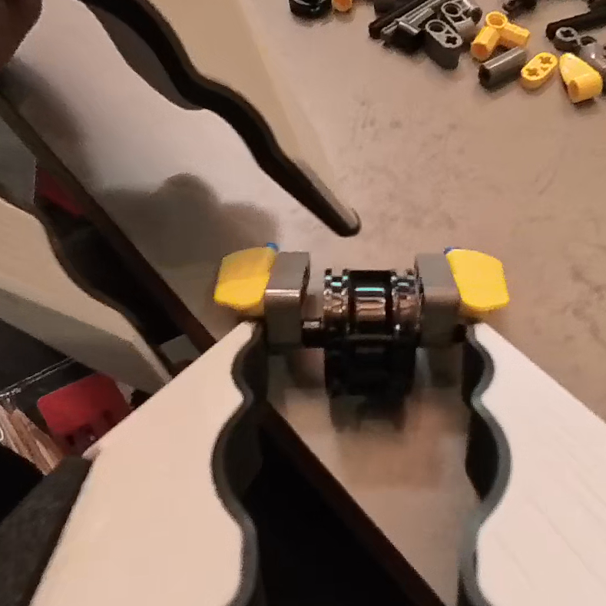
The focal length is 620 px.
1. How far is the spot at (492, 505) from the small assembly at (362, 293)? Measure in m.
0.061
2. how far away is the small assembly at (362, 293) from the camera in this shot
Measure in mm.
138
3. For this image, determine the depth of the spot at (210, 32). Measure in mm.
142
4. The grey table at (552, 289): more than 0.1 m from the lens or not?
Yes
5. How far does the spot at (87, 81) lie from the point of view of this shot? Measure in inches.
9.0
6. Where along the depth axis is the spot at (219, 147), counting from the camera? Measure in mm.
207
